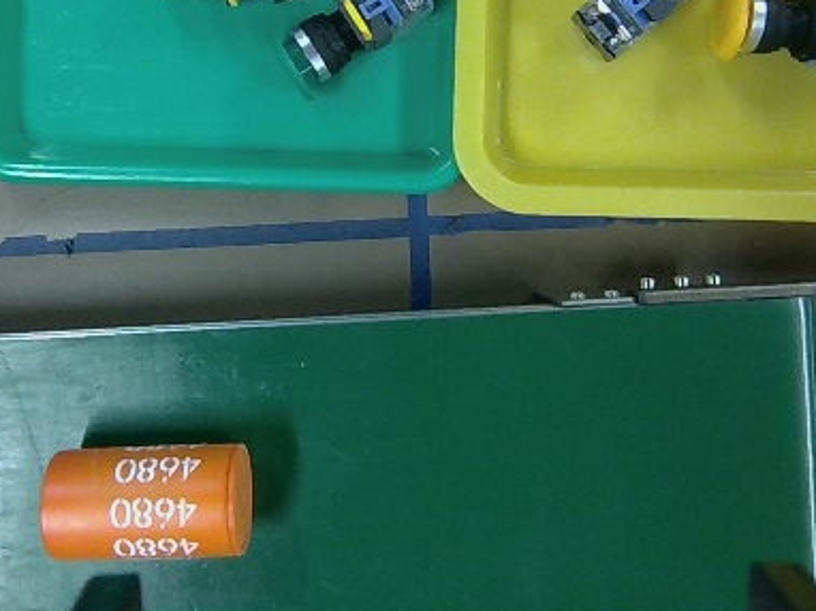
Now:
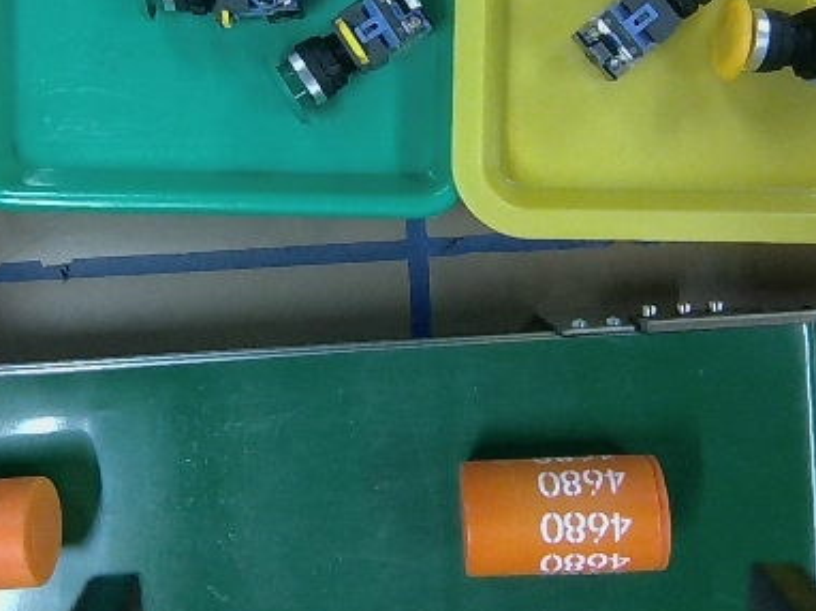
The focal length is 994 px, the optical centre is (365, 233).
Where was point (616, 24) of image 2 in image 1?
[615, 3]
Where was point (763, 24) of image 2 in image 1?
[760, 5]
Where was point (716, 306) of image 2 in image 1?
[713, 279]
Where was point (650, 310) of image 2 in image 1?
[648, 283]
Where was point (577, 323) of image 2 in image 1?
[576, 295]
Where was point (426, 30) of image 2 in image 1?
[429, 9]
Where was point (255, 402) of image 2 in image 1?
[257, 371]
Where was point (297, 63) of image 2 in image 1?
[303, 39]
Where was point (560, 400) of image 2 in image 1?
[559, 371]
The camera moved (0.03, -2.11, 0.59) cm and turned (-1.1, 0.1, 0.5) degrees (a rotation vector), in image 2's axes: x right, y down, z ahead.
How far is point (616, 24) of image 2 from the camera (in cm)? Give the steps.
In image 1: (615, 3)
Lens distortion: small
Corrected for the turn = (615, 3) rotated by (1.1, -0.1, -0.5) degrees = (612, -19)
Shift in y = -19 - 24 = -43 px
Pixels from centre = -19 - 233 = -252 px
Depth = (focal length * move down - pixels from centre * move ahead) / shift = (994 * (-2.11) - (-252) * 0.59) / (-43) = (-2097.34 - (-148.68)) / (-43) = -1948.66 / (-43) = 45.3 cm
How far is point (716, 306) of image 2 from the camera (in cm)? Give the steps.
In image 1: (713, 279)
Lens distortion: small
Corrected for the turn = (713, 279) rotated by (1.1, -0.1, -0.5) degrees = (711, 257)
Shift in y = 257 - 306 = -49 px
Pixels from centre = 257 - 233 = 24 px
Depth = (focal length * move down - pixels from centre * move ahead) / shift = (994 * (-2.11) - 24 * 0.59) / (-49) = (-2097.34 - 14.16) / (-49) = -2111.5 / (-49) = 43.1 cm
